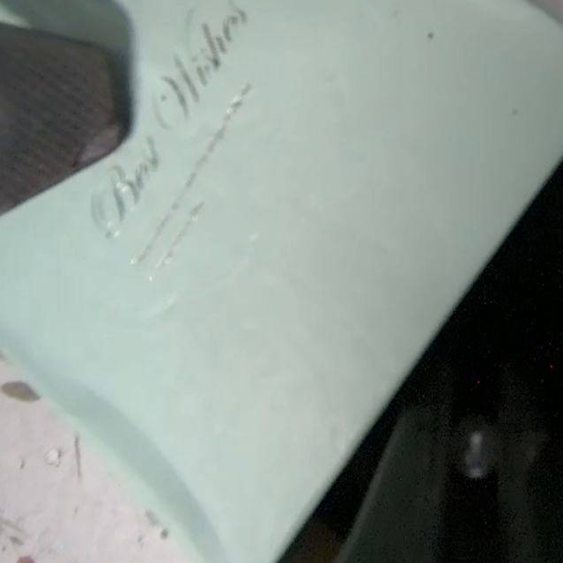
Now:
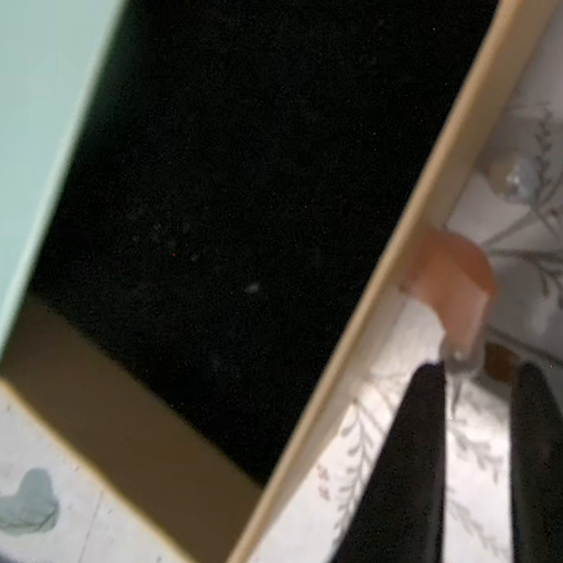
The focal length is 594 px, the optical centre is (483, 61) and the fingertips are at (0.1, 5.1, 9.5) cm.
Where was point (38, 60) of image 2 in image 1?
[379, 302]
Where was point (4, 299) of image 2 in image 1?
[289, 515]
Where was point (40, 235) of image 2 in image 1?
[340, 465]
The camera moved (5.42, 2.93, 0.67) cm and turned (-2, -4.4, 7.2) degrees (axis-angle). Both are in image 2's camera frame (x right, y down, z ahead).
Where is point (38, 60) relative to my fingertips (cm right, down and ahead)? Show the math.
Match in image 1: (379, 302)
Lens distortion: small
Without the rotation = (379, 302) rotated by (2, 4.4, -7.2) degrees = (455, 284)
Disparity in x = 455 - 38 = 417 px
Pixels from centre = 455 - 483 = -28 px
Depth = (focal length * move right - pixels from centre * move ahead) / disparity = (594 * 5.42 - (-28) * 0.67) / 417 = (3219.48 - (-18.76)) / 417 = 3238.24 / 417 = 7.8 cm
Right of the camera = (x - centre x) * depth / focal length = (38 - 483) * 7.8 / 594 = -5.8 cm
Down from the camera = (y - centre y) * depth / focal length = (60 - 61) * 7.8 / 594 = 0.0 cm
Offset = (right, down, depth) - fingertips = (-5.8, 0.0, 7.8) - (0.1, 5.1, 9.5) = (-5.9, -5.1, -1.7) cm
Between the fingers? no
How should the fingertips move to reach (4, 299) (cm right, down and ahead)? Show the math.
Match in image 1: (289, 515)
Lens distortion: small
Without the rotation = (289, 515) rotated by (2, 4.4, -7.2) degrees = (397, 492)
Disparity in x = 397 - 4 = 393 px
Pixels from centre = 397 - 483 = -86 px
Depth = (focal length * move right - pixels from centre * move ahead) / disparity = (594 * 5.42 - (-86) * 0.67) / 393 = (3219.48 - (-57.62)) / 393 = 3277.1 / 393 = 8.3 cm
Right of the camera ≈ -6.7 cm
Down from the camera ≈ 3.1 cm
Offset = (right, down, depth) - fingertips = (-6.7, 3.1, 8.3) - (0.1, 5.1, 9.5) = (-6.8, -2.0, -1.2) cm
Between the fingers? no
